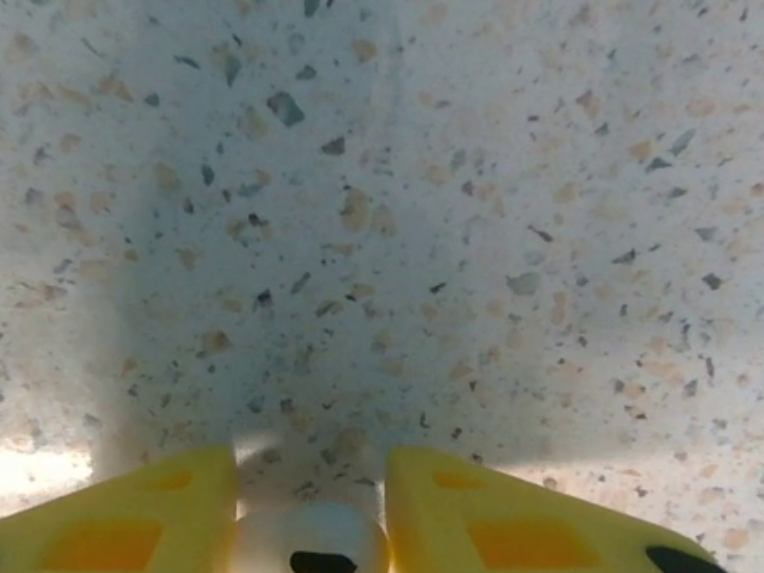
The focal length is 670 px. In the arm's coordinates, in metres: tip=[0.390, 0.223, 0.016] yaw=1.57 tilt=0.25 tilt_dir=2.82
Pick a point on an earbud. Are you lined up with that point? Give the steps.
Earbud: at (307, 560)
Going straight down, the gripper lands at: (310, 478)
Offset right in the image ≈ -0.002 m
Offset up in the image ≈ -0.006 m
Image right, in the arm's axes = (cos(yaw), sin(yaw)) = (cos(1.57), sin(1.57)) = (0.001, 1.000)
Image up, in the arm's axes = (-sin(yaw), cos(yaw)) = (-1.000, 0.001)
Move = offset right · image right + offset up · image up = -0.002 · (0.001, 1.000) + (-0.006) · (-1.000, 0.001) = (0.006, -0.002) m
Target = tip + move = (0.390, 0.223) + (0.006, -0.002) = (0.396, 0.221) m
Distance to move = √(0.006² + (-0.002)²) = 0.006 m
Lined up (within 0.02 m)? 0.006 < 0.02, so yes
